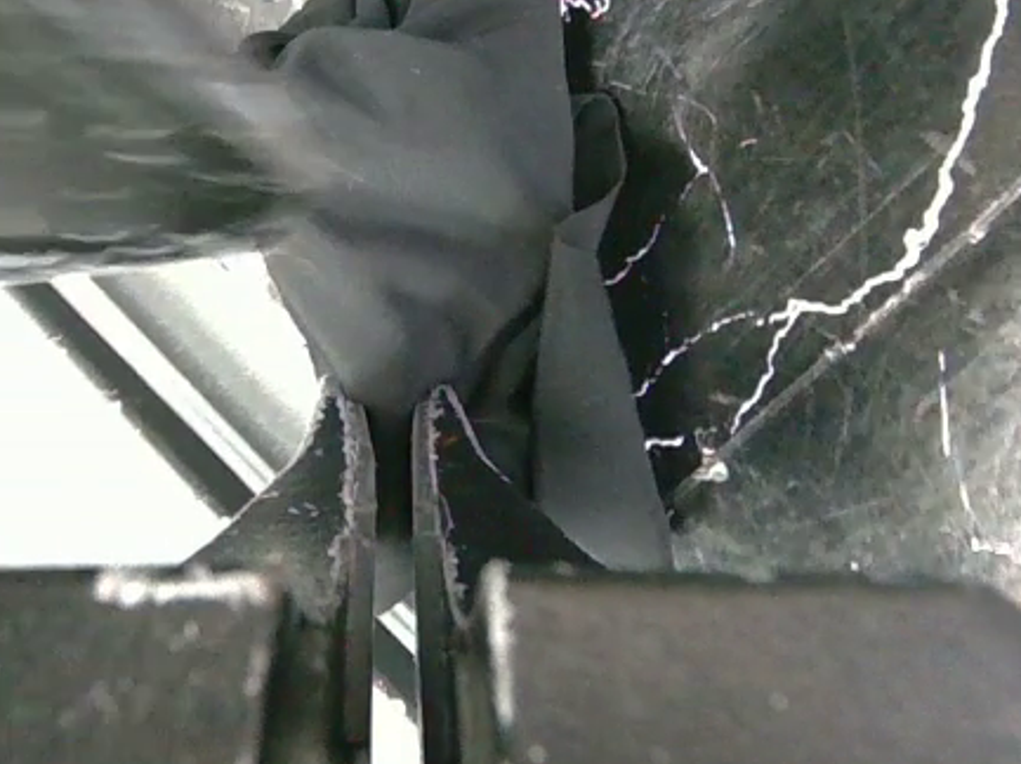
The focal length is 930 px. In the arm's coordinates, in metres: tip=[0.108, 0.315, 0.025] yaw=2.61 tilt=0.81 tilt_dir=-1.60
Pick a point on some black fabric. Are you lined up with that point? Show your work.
Black fabric: at (439, 265)
Spot straight below the gripper: (435, 379)
Error right in the picture ≈ 0.014 m
Error up in the picture ≈ 0.026 m
Picture right, in the arm's axes = (cos(yaw), sin(yaw)) = (cos(2.61), sin(2.61)) = (-0.862, 0.507)
Picture up, in the arm's axes = (-sin(yaw), cos(yaw)) = (-0.507, -0.862)
Move = error right · picture right + error up · picture up = 0.014 · (-0.862, 0.507) + 0.026 · (-0.507, -0.862) = (-0.025, -0.015) m
Goal = tip + move = (0.108, 0.315) + (-0.025, -0.015) = (0.083, 0.300) m
Distance to move = √((-0.025)² + (-0.015)²) = 0.029 m
Lined up (within 0.02 m)? 0.029 ≥ 0.02, so no
